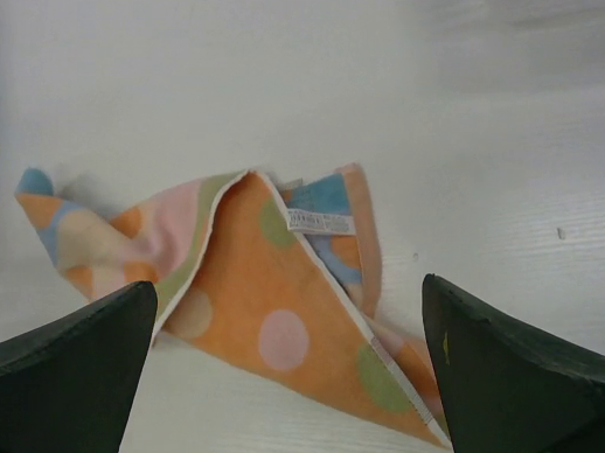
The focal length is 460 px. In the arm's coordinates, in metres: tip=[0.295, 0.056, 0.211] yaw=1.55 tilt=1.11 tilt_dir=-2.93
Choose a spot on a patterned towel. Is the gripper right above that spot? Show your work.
Patterned towel: pixel (273, 300)
Spot straight below the gripper: (412, 301)
Gap right in the picture ≈ -0.103 m
Gap up in the picture ≈ 0.003 m
Picture right, in the arm's axes = (cos(yaw), sin(yaw)) = (cos(1.55), sin(1.55)) = (0.021, 1.000)
Picture up, in the arm's axes = (-sin(yaw), cos(yaw)) = (-1.000, 0.021)
Move = gap right × picture right + gap up × picture up = -0.103 × (0.021, 1.000) + 0.003 × (-1.000, 0.021) = (-0.005, -0.103) m
Target = tip + move = (0.295, 0.056) + (-0.005, -0.103) = (0.290, -0.047) m
Length of the move = √((-0.005)² + (-0.103)²) = 0.103 m
Lined up (within 0.02 m)? 0.103 ≥ 0.02, so no
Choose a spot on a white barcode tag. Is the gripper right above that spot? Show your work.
White barcode tag: pixel (305, 222)
Spot straight below the gripper: (412, 301)
Gap right in the picture ≈ -0.072 m
Gap up in the picture ≈ 0.060 m
Picture right, in the arm's axes = (cos(yaw), sin(yaw)) = (cos(1.55), sin(1.55)) = (0.021, 1.000)
Picture up, in the arm's axes = (-sin(yaw), cos(yaw)) = (-1.000, 0.021)
Move = gap right × picture right + gap up × picture up = -0.072 × (0.021, 1.000) + 0.060 × (-1.000, 0.021) = (-0.062, -0.071) m
Target = tip + move = (0.295, 0.056) + (-0.062, -0.071) = (0.233, -0.015) m
Length of the move = √((-0.062)² + (-0.071)²) = 0.094 m
Lined up (within 0.02 m)? 0.094 ≥ 0.02, so no
